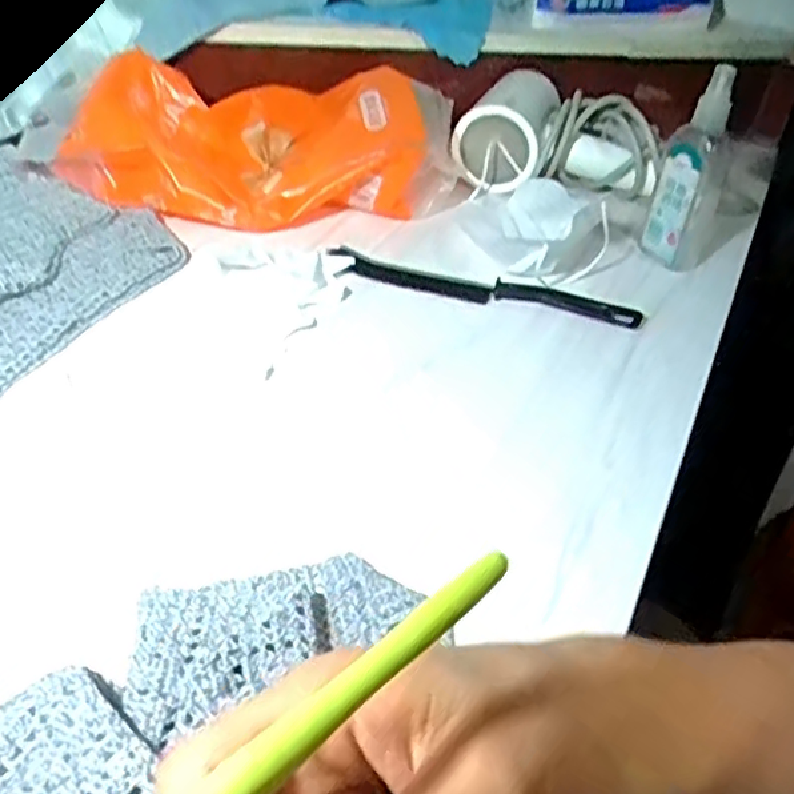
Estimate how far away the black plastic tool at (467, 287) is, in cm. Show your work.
Edge pixels: (328, 254), (644, 317)
Real size across the view ~ 22.6 cm
Size in pixels = sqrt((644 - 328)**2 + (317 - 254)**2) = 322 px
Focal length ~ 790 px
Distance from the camera = focal length * real size / size in pixels = 790 * 22.6 / 322 = 55.4 cm
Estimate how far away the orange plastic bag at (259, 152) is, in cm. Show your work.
Edge pixels: (51, 163), (468, 192)
Real size across the view ~ 33.3 cm
Size in pixels = sqrt((468 - 51)**2 + (192 - 163)**2) = 418 px
Distance from the camera = focal length * real size / size in pixels = 790 * 33.3 / 418 = 62.9 cm
